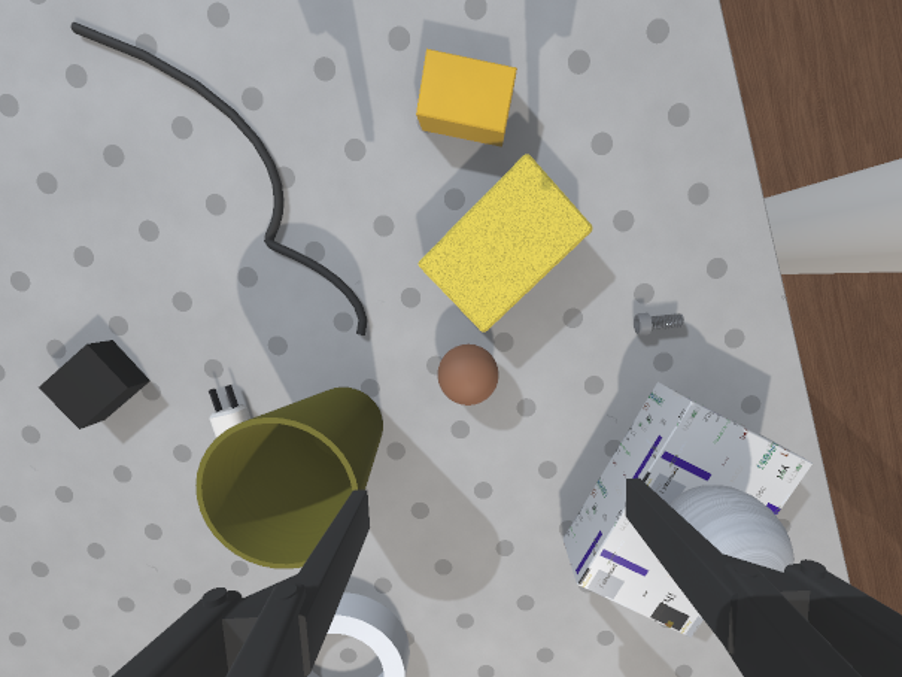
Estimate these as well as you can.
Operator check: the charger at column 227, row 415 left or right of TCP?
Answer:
left
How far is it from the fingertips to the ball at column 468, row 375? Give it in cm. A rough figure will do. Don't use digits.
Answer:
thirteen centimetres
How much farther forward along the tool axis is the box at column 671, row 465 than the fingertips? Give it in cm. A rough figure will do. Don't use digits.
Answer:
twelve centimetres
